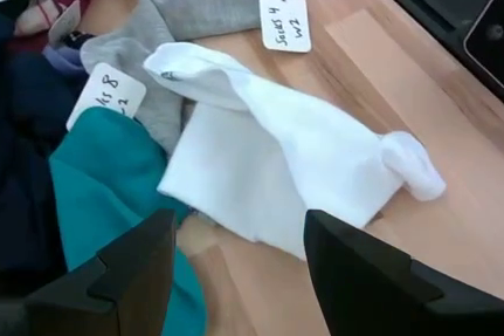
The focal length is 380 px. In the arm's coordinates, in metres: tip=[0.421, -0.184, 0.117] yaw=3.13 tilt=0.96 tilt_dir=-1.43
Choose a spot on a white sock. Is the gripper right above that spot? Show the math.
White sock: at (287, 157)
Going straight down, the gripper lands at: (273, 307)
Error right in the image ≈ 0.016 m
Error up in the image ≈ 0.056 m
Image right, in the arm's axes = (cos(yaw), sin(yaw)) = (cos(3.13), sin(3.13)) = (-1.000, 0.012)
Image up, in the arm's axes = (-sin(yaw), cos(yaw)) = (-0.012, -1.000)
Move = error right * image right + error up * image up = 0.016 * (-1.000, 0.012) + 0.056 * (-0.012, -1.000) = (-0.017, -0.056) m
New position = tip + move = (0.421, -0.184) + (-0.017, -0.056) = (0.404, -0.240) m
Distance to move = sqrt((-0.017)^2 + (-0.056)^2) = 0.059 m
Lined up (within 0.02 m)? 0.059 >= 0.02, so no
